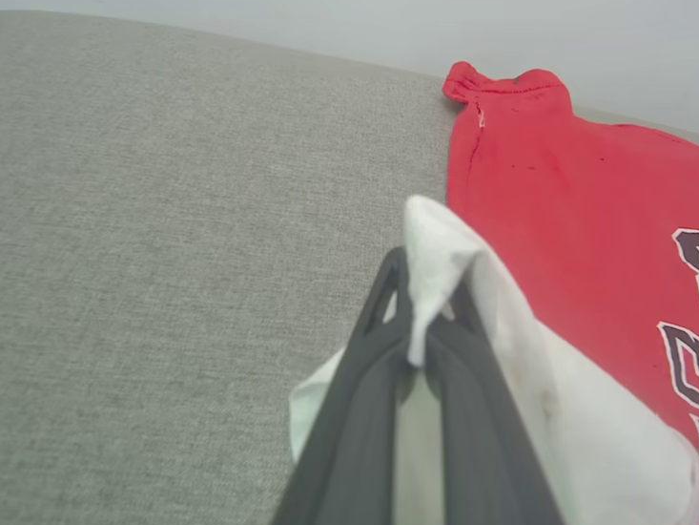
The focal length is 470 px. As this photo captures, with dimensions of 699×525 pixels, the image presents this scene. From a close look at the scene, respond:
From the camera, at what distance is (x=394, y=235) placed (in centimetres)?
23.5

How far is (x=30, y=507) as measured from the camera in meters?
0.155

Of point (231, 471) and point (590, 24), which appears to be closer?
point (231, 471)

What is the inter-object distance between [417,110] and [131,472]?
273mm

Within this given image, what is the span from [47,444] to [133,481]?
0.031 m

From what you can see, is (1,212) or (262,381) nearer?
(262,381)

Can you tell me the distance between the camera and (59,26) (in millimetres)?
372

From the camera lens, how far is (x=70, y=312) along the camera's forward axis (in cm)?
19.6

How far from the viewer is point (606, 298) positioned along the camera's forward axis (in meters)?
0.217

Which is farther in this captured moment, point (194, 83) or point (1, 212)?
point (194, 83)

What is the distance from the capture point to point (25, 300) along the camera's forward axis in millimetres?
198

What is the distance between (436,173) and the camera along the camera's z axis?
276mm

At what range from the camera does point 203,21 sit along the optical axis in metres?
0.577

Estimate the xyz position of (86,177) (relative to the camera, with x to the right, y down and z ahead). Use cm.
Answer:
(-12.5, -4.2, 24.6)

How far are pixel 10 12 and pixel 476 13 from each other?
1.449 feet

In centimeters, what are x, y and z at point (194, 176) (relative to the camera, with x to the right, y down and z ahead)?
(-7.8, -4.5, 25.3)

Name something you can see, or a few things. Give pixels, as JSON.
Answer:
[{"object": "cloth", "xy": [428, 279]}]

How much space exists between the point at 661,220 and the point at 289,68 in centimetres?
29.1
